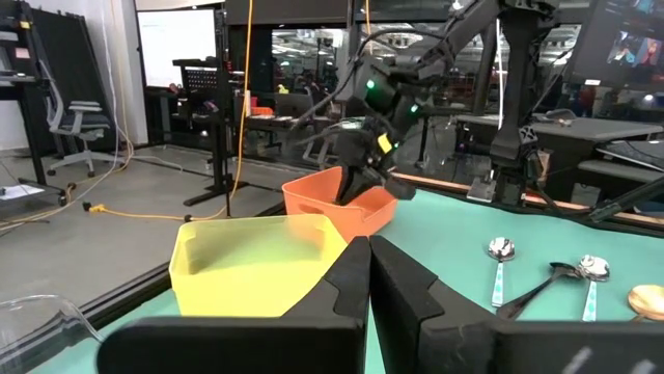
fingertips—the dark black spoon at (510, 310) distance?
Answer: Close to 35.6 cm.
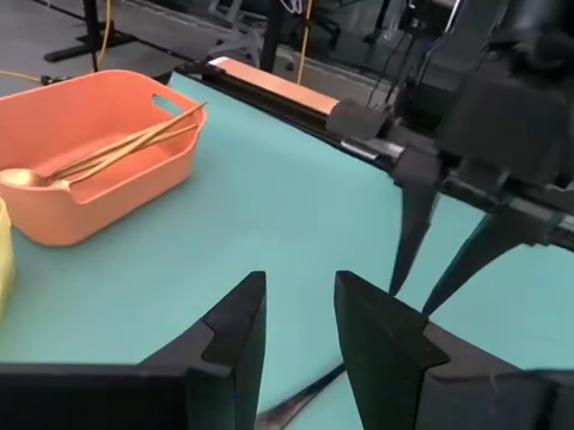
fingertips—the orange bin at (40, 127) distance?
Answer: Close to 38.1 cm.
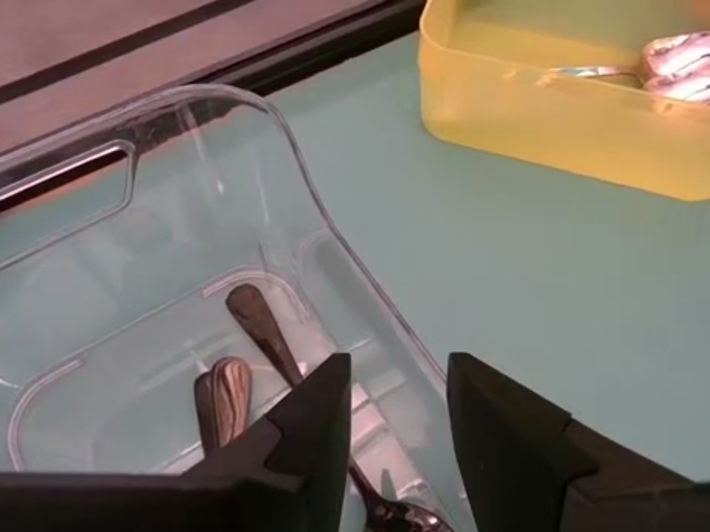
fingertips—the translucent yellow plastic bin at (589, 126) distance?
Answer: Close to 20.1 cm.
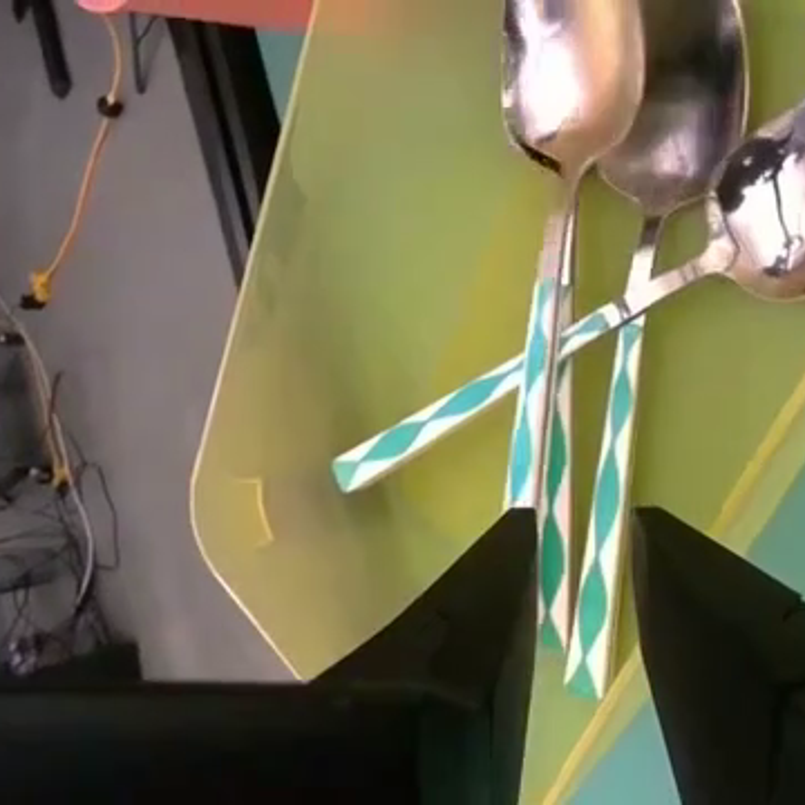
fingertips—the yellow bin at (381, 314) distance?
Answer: Close to 11.7 cm.
